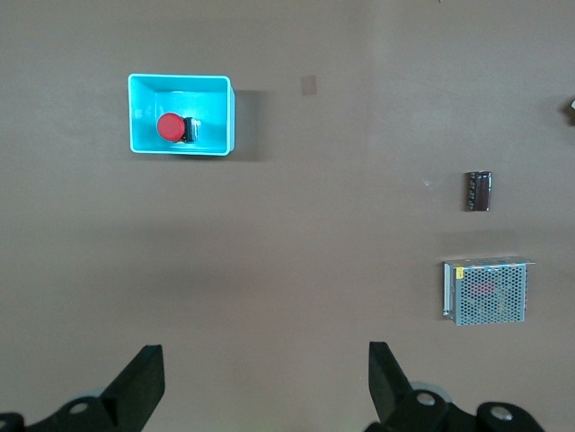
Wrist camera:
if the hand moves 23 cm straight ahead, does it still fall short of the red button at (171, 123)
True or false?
true
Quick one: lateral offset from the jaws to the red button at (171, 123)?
left by 156 mm
